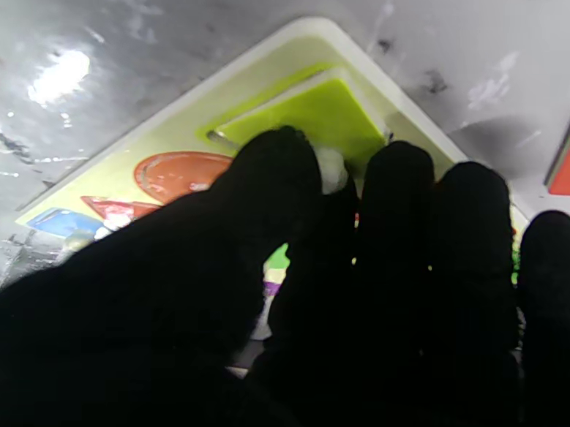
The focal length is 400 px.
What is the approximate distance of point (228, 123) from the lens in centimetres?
11.0

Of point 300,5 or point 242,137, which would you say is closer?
point 300,5

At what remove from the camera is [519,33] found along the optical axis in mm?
70

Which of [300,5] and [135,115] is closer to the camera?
[300,5]

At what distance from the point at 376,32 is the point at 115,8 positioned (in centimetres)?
5.4

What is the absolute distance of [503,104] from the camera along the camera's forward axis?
8.8 cm

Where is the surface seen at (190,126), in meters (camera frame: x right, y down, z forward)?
(-0.025, -0.024, 0.116)

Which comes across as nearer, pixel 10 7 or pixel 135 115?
pixel 10 7

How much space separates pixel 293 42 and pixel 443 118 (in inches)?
1.66

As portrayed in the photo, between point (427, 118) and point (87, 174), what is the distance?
12.3 centimetres

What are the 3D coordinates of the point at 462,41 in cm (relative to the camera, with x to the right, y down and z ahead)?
(3.5, -3.4, 7.5)

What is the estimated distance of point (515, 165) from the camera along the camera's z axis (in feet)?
0.36

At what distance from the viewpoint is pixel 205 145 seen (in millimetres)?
122

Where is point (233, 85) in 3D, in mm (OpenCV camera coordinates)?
(-12, -30, 96)

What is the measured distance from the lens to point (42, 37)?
0.10m

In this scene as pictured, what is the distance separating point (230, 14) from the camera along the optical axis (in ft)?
0.27

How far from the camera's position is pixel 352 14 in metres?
0.07

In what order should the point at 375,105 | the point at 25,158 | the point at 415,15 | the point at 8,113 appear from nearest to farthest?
the point at 415,15
the point at 375,105
the point at 8,113
the point at 25,158

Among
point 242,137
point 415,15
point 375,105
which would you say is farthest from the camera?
point 242,137

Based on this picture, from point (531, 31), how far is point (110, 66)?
9.6 cm

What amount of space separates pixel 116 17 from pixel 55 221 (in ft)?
0.51

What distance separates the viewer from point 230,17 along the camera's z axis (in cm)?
8.3

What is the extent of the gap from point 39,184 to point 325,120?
5.86 inches
